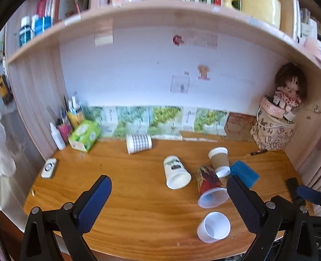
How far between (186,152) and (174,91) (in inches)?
10.01

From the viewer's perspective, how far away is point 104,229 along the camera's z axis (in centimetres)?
28.3

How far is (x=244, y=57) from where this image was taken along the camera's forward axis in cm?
42.8

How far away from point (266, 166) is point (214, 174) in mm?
312

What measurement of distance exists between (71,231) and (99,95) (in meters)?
0.628

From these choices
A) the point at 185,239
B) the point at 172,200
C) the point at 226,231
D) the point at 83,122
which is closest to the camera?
the point at 226,231

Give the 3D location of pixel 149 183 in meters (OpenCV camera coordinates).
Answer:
(-0.036, 0.168, 0.415)

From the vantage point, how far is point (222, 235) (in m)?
0.217

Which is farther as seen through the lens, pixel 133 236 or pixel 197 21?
pixel 197 21

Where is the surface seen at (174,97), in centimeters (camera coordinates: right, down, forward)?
(5.8, -14.0, 57.7)

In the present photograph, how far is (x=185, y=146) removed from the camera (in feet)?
1.806

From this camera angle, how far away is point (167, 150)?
20.92 inches

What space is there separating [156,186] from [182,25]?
22.25 inches

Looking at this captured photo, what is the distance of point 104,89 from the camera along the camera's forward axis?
0.568 m

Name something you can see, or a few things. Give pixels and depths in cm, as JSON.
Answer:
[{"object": "red patterned cup", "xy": [208, 186], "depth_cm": 32.2}, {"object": "wooden desk", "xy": [127, 202], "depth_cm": 35.8}, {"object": "black marker", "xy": [259, 152], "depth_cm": 50.4}, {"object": "white bottle", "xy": [58, 136], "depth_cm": 48.3}, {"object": "small plain white cup", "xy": [214, 227], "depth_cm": 26.3}, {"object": "grid-patterned cup", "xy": [138, 143], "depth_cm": 49.0}]

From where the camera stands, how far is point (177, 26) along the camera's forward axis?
395 millimetres

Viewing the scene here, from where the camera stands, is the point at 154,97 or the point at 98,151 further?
the point at 154,97

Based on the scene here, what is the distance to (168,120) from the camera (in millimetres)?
644
